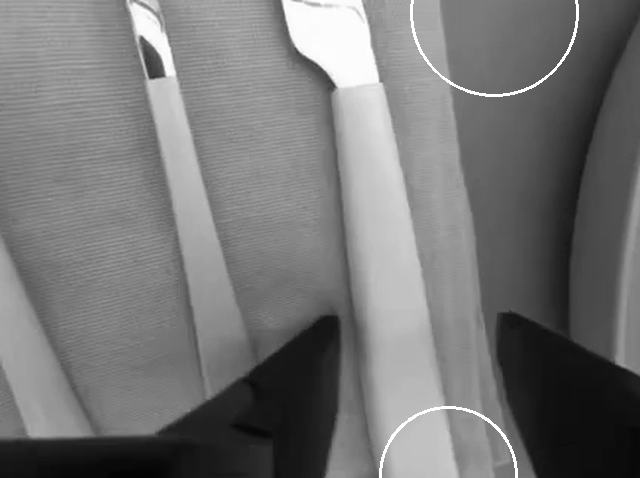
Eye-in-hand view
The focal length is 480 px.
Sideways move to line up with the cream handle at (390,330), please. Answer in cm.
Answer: 0.6 left
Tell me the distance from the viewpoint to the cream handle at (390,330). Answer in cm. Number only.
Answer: 10.5
